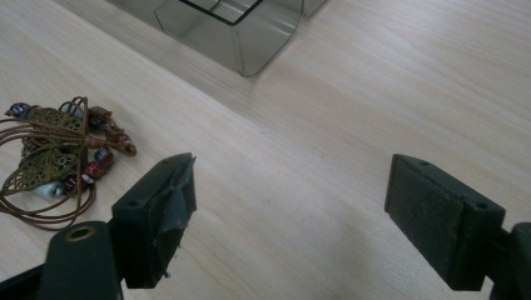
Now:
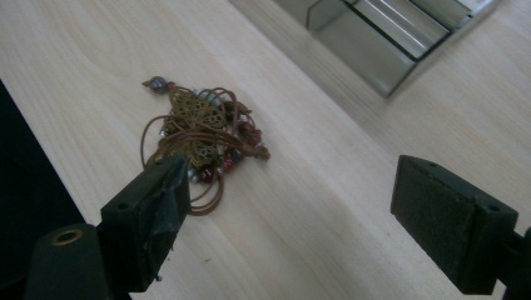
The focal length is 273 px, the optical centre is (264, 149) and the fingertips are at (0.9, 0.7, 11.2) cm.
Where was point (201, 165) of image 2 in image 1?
[60, 175]
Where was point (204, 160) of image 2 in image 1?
[64, 169]
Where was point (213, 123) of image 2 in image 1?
[72, 130]
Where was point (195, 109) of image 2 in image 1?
[54, 122]
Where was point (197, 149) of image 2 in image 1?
[55, 159]
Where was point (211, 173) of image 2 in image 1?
[75, 181]
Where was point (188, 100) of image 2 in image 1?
[47, 116]
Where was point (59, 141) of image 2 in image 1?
out of view
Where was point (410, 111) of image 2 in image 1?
[275, 85]
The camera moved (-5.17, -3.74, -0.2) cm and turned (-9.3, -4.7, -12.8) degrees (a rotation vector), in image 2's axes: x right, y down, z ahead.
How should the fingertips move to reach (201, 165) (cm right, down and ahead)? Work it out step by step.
Match in image 1: (60, 175)
Lens distortion: small
With the camera's turn undone = (60, 175) rotated by (9.3, 4.7, 12.8) degrees = (95, 89)
Parallax in x = 95 - 201 = -106 px
Pixels from centre = 95 - 264 = -169 px
Depth = (focal length * move right - pixels from centre * move ahead) / parallax = (273 * (-5.17) - (-169) * (-0.2)) / (-106) = (-1411.41 - 33.8) / (-106) = -1445.21 / (-106) = 13.6 cm
Right of the camera = (x - centre x) * depth / focal length = (201 - 264) * 13.6 / 273 = -3.1 cm
Down from the camera = (y - centre y) * depth / focal length = (165 - 149) * 13.6 / 273 = 0.8 cm
Offset = (right, down, depth) - fingertips = (-3.1, 0.8, 13.6) - (0.9, 0.7, 11.2) = (-4.0, 0.1, 2.4) cm
Would closing now pinch that exact spot? no
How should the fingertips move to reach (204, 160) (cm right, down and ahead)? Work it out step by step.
Match in image 1: (64, 169)
Lens distortion: small
With the camera's turn undone = (64, 169) rotated by (9.3, 4.7, 12.8) degrees = (99, 84)
Parallax in x = 99 - 204 = -105 px
Pixels from centre = 99 - 264 = -165 px
Depth = (focal length * move right - pixels from centre * move ahead) / parallax = (273 * (-5.17) - (-165) * (-0.2)) / (-105) = (-1411.41 - 33) / (-105) = -1444.41 / (-105) = 13.8 cm
Right of the camera = (x - centre x) * depth / focal length = (204 - 264) * 13.8 / 273 = -3.0 cm
Down from the camera = (y - centre y) * depth / focal length = (160 - 149) * 13.8 / 273 = 0.6 cm
Offset = (right, down, depth) - fingertips = (-3.0, 0.6, 13.8) - (0.9, 0.7, 11.2) = (-3.9, -0.1, 2.6) cm
Would closing now pinch that exact spot? no
